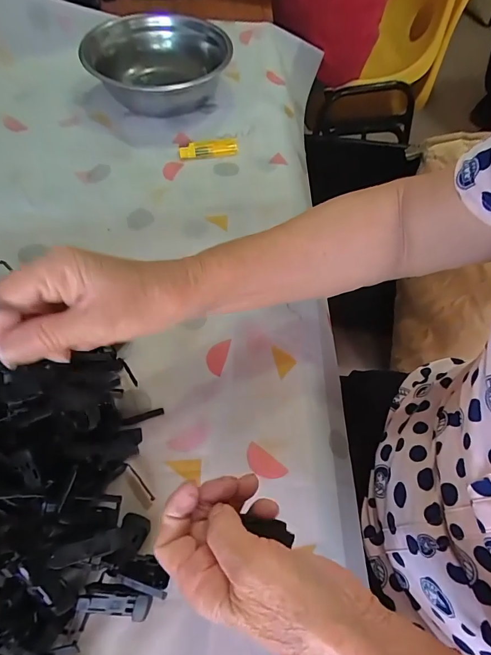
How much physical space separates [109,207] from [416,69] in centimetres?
90.7

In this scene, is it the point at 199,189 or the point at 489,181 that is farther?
the point at 199,189

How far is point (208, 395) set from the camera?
34.8cm

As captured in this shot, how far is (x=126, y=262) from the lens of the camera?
24.8 cm

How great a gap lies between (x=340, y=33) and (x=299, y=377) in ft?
2.836

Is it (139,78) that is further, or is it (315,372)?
(139,78)

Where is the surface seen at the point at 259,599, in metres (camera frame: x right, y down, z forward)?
(0.006, 0.131, 0.166)

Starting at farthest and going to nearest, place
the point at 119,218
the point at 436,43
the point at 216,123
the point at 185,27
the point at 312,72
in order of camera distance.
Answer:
the point at 436,43
the point at 312,72
the point at 185,27
the point at 216,123
the point at 119,218

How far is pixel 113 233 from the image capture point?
0.456 metres

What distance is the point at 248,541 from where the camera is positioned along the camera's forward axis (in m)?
0.190

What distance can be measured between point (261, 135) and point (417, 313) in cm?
45.5

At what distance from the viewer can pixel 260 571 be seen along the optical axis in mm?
172

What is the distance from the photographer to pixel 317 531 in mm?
280

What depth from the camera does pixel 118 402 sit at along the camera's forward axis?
337 mm

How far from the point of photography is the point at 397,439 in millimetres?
357

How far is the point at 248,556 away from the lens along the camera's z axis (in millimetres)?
180

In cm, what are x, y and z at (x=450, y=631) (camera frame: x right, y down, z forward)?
(16.9, 25.2, 27.9)

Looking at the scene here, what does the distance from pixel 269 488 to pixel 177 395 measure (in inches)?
4.68

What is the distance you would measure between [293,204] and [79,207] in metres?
0.254

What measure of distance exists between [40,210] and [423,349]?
28.00 inches

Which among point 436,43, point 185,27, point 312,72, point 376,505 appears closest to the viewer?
point 376,505

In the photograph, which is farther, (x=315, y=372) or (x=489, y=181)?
(x=315, y=372)

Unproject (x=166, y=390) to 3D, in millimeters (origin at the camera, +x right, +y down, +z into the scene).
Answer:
(-74, 61, 347)
